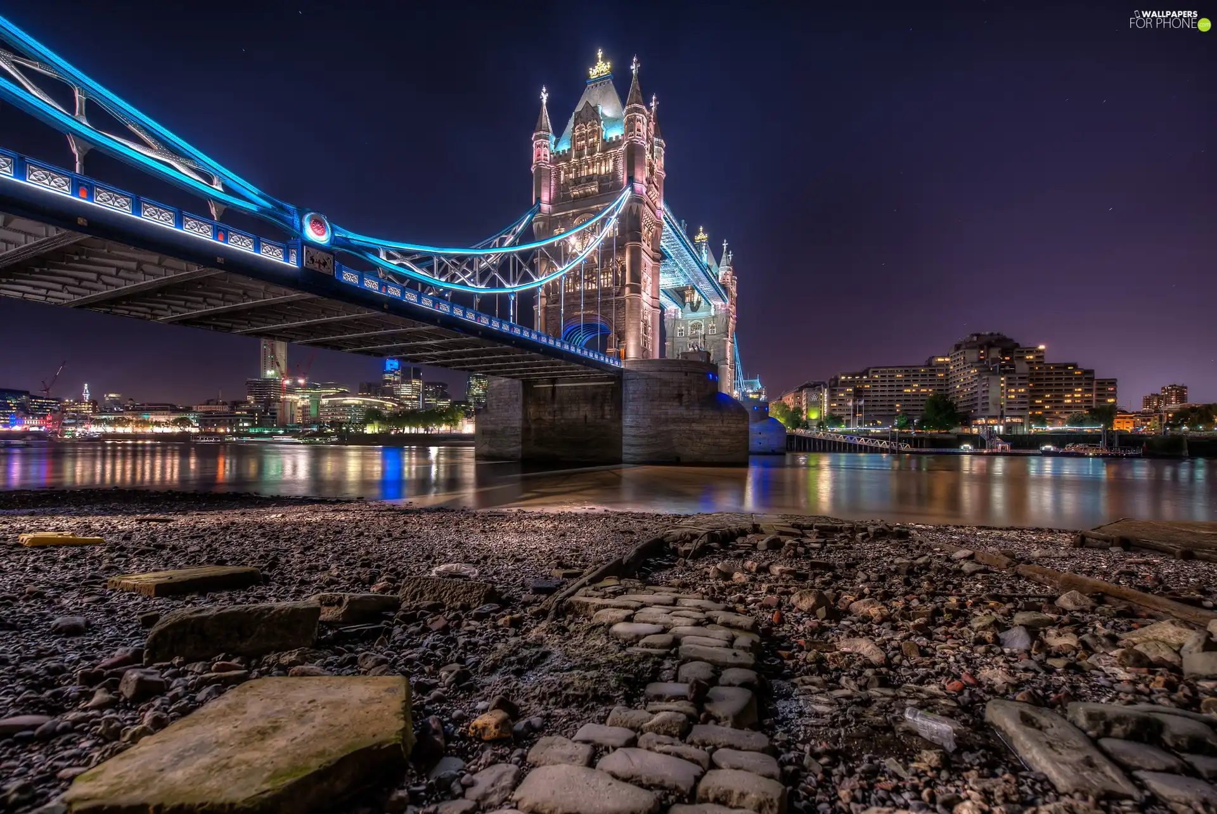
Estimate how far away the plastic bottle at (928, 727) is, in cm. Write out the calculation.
Endpoints: (905, 709), (955, 739)
Real size ≈ 29.7 cm
Apparent size = √((955 − 905)² + (739 − 709)²) = 58 px
Focal length ≈ 530 px
Depth = focal length × real size / apparent size = 530 × 29.7 / 58 = 271.4 cm
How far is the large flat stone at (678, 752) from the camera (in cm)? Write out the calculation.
Endpoints: (638, 737), (710, 761)
Real size ≈ 34.6 cm
Apparent size = √((710 − 638)² + (761 − 737)²) = 76 px
Depth = focal length × real size / apparent size = 530 × 34.6 / 76 = 241.3 cm
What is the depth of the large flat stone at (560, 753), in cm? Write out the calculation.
Endpoints: (527, 753), (594, 752)
Real size ≈ 29.9 cm
Apparent size = √((594 − 527)² + (753 − 752)²) = 67 px
Depth = focal length × real size / apparent size = 530 × 29.9 / 67 = 236.5 cm
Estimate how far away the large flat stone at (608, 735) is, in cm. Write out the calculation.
Endpoints: (576, 732), (636, 740)
Real size ≈ 29.1 cm
Apparent size = √((636 − 576)² + (740 − 732)²) = 61 px
Depth = focal length × real size / apparent size = 530 × 29.1 / 61 = 252.8 cm
